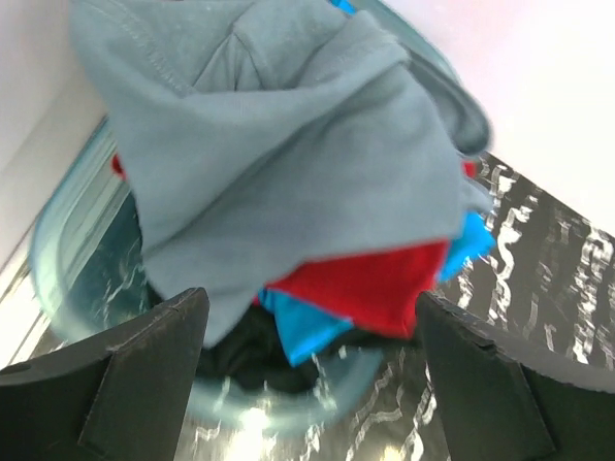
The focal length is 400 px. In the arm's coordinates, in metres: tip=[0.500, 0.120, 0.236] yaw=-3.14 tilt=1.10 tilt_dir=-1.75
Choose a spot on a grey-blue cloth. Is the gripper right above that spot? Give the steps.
Grey-blue cloth: pixel (280, 134)
Where the gripper would land: (242, 317)
Error right in the image ≈ 0.001 m
Error up in the image ≈ 0.097 m
Image right, in the arm's axes = (cos(yaw), sin(yaw)) = (cos(-3.14), sin(-3.14)) = (-1.000, -0.002)
Image up, in the arm's axes = (-sin(yaw), cos(yaw)) = (0.002, -1.000)
Move = error right × image right + error up × image up = 0.001 × (-1.000, -0.002) + 0.097 × (0.002, -1.000) = (-0.001, -0.097) m
New position = tip + move = (0.500, 0.120) + (-0.001, -0.097) = (0.499, 0.023) m
Length of the move = √((-0.001)² + (-0.097)²) = 0.097 m
Lined up (within 0.02 m)? 0.097 ≥ 0.02, so no
